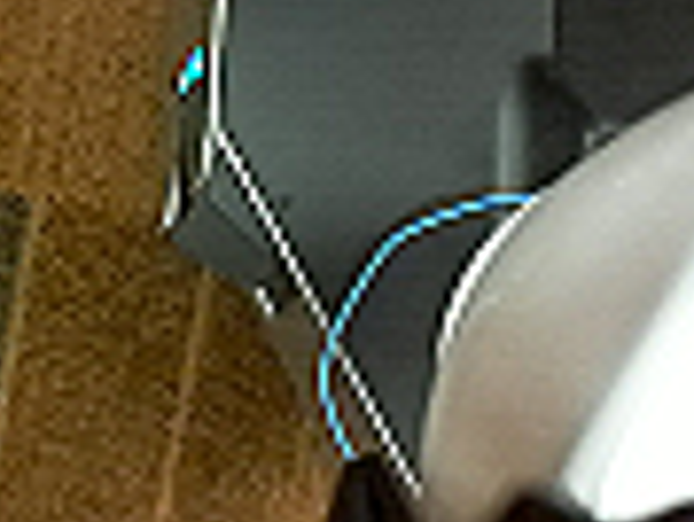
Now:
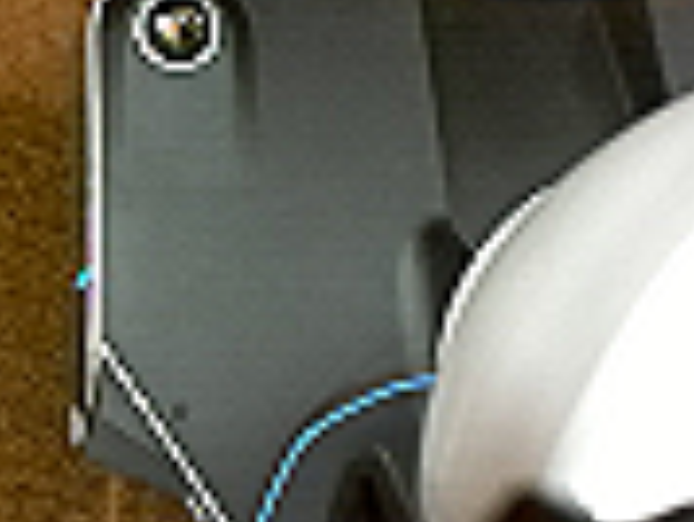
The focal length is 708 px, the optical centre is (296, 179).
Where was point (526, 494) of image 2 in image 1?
on the gripper
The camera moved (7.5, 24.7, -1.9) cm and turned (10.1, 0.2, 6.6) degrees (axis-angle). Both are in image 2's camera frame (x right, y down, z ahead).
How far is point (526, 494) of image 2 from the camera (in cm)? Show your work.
Match in image 1: it moves with the camera, so can't triangulate
Estimated depth: about 11.4 cm
